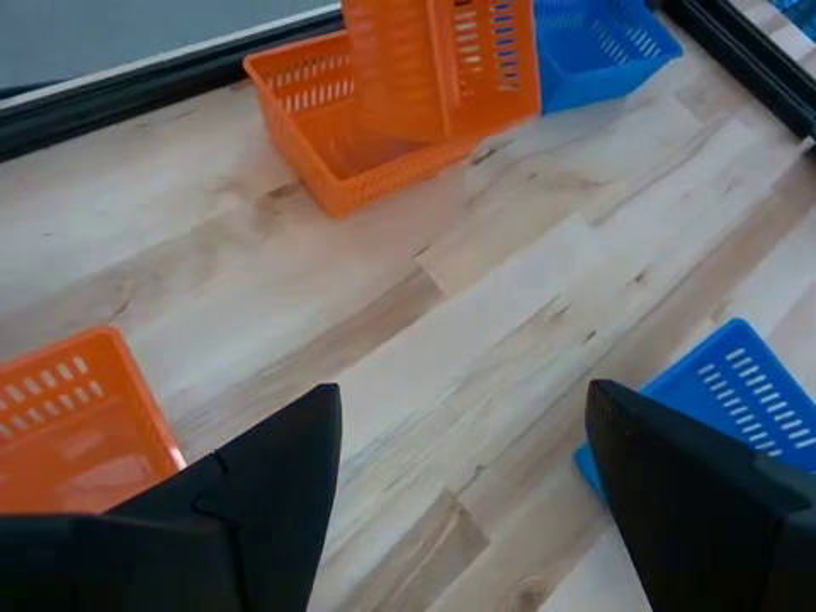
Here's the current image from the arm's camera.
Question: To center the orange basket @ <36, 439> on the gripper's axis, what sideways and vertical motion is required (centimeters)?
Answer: 20.2 cm to the left, 10.0 cm down

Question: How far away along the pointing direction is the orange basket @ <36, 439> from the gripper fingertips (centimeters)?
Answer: 14.1 cm

